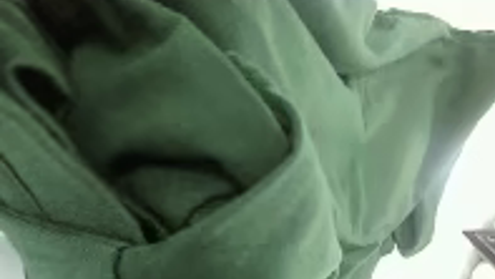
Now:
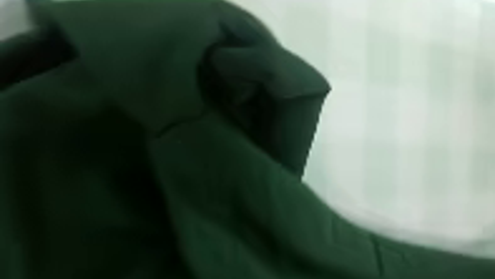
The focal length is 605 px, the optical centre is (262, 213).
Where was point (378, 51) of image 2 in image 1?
out of view
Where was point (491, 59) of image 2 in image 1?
out of view
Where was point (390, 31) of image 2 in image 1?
out of view
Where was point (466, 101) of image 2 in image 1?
out of view
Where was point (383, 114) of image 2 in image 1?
out of view
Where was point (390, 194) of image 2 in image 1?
out of view
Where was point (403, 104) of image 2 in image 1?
out of view
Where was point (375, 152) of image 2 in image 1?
out of view
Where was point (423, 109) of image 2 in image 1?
out of view
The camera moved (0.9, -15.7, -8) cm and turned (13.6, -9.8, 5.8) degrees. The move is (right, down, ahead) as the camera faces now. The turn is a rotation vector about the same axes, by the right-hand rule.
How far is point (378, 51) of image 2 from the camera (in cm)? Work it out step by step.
In image 1: out of view, so can't triangulate
Depth by eye ~ 39.8 cm
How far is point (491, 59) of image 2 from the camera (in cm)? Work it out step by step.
In image 1: out of view, so can't triangulate
Depth by eye ~ 51.3 cm
